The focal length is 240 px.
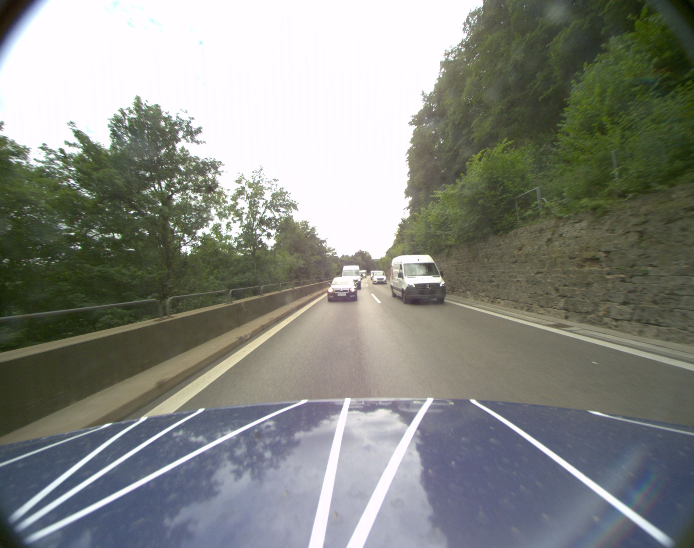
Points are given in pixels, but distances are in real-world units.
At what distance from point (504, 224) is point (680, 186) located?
531 cm

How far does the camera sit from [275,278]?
83.9 ft

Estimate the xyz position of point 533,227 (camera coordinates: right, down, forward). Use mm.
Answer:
(6965, -1863, 9157)

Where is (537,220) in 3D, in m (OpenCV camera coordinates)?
(7.25, -2.16, 9.34)

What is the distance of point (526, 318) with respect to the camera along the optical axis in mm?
8083

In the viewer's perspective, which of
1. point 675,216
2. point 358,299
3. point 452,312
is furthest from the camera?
point 358,299

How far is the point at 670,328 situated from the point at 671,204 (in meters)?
2.60

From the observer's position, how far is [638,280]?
5370 mm

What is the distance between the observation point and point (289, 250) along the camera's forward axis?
1595 inches

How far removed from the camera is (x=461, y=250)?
49.3 ft

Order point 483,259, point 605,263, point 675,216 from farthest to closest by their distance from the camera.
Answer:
point 483,259
point 605,263
point 675,216

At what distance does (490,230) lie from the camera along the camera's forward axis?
38.8 ft

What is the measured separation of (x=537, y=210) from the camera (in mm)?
9330

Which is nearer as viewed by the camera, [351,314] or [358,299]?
[351,314]

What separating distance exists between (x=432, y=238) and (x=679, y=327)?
50.6 ft

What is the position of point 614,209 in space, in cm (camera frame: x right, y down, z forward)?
(681, -171, 622)

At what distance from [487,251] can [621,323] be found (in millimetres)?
6905

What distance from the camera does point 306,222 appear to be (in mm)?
41838

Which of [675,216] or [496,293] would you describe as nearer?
[675,216]

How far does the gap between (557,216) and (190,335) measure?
435 inches

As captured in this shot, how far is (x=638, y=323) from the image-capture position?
5.15 meters

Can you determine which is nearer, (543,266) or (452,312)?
(543,266)

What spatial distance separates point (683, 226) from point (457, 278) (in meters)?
9.89
